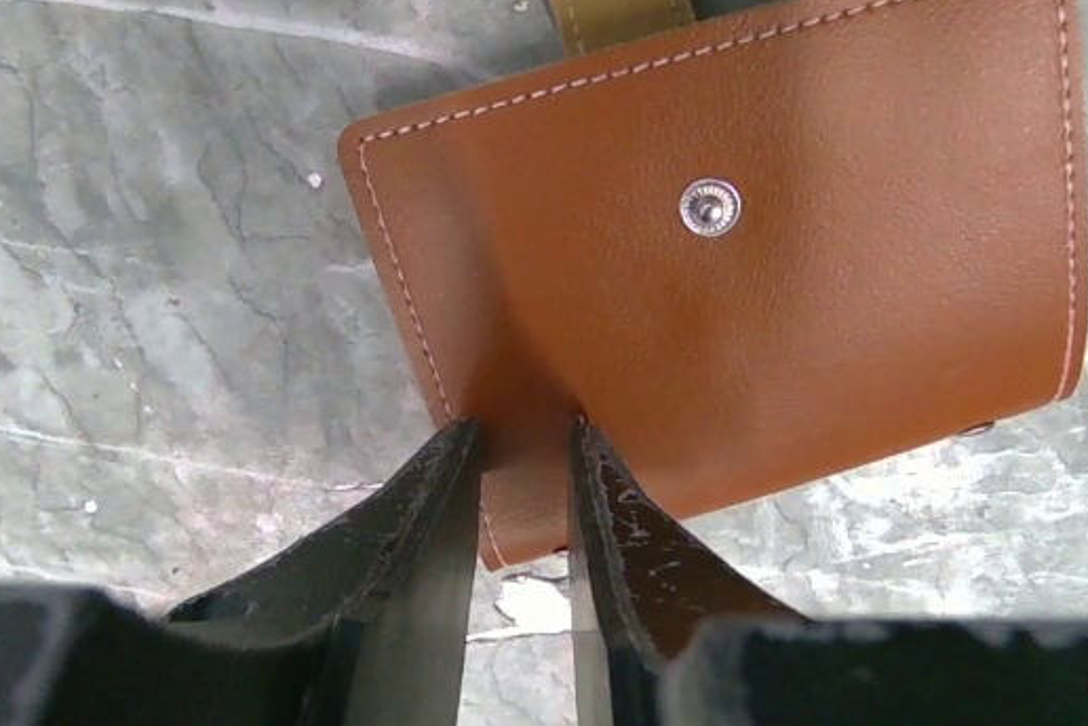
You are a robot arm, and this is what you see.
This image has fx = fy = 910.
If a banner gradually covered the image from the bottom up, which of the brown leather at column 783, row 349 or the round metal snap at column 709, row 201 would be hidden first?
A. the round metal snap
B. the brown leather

B

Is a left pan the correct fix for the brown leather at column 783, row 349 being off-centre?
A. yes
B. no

B

